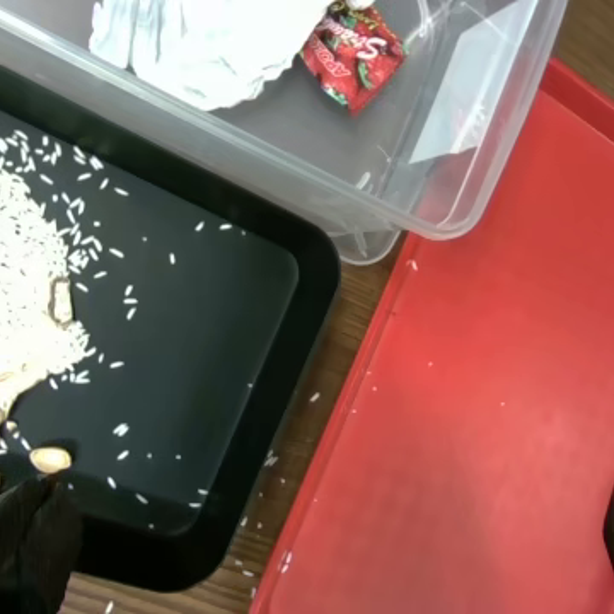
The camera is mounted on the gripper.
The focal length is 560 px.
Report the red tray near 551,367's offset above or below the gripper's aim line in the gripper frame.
12.5cm down
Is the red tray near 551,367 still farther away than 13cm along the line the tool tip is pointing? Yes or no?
Yes
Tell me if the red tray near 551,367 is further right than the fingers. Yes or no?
Yes
